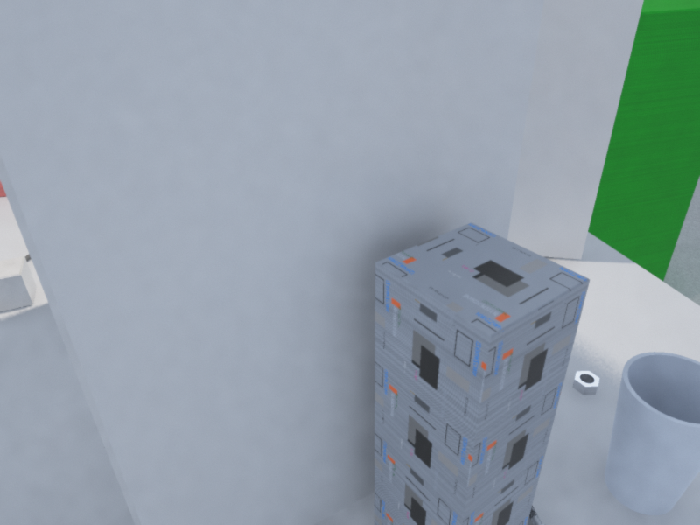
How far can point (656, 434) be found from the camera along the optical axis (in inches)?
12.97

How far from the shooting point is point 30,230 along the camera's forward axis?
0.194 metres

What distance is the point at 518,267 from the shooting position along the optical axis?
0.249 m

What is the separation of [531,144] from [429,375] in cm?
42.6

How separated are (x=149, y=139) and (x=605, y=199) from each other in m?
1.264

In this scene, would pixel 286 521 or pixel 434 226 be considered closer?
pixel 434 226

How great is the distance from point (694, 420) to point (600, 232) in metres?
1.033

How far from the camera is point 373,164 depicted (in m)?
0.259

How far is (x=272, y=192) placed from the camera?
238 mm

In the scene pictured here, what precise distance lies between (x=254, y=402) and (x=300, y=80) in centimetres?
16.9

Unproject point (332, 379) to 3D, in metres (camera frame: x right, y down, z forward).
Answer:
(-0.010, 0.069, 0.314)

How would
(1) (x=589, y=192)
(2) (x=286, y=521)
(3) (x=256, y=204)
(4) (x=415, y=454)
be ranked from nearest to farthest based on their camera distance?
1. (3) (x=256, y=204)
2. (4) (x=415, y=454)
3. (2) (x=286, y=521)
4. (1) (x=589, y=192)

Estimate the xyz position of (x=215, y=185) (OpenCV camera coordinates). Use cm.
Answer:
(-5.6, -3.2, 22.2)

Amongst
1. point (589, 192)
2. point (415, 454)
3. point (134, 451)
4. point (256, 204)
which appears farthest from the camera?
point (589, 192)

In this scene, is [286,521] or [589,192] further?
[589,192]

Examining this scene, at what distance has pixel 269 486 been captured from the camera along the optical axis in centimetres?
32.8

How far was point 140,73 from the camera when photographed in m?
0.189

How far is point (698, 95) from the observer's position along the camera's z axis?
119.2 cm

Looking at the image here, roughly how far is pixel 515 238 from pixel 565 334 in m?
0.428

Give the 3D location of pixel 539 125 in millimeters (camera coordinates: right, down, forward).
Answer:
(207, -150, 585)

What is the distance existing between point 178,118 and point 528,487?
273mm

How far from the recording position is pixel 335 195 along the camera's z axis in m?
0.256
